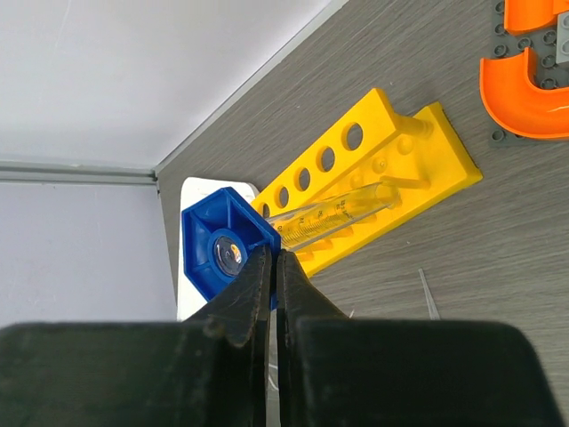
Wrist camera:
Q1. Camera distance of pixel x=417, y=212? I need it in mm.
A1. 350 mm.

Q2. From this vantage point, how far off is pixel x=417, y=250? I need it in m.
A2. 0.356 m.

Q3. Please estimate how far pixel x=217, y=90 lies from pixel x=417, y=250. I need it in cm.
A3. 38.8 cm.

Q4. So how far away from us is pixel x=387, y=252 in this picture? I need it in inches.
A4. 15.0 in.

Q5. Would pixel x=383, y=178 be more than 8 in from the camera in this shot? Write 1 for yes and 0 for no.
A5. 1

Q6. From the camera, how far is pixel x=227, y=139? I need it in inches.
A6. 23.4 in.

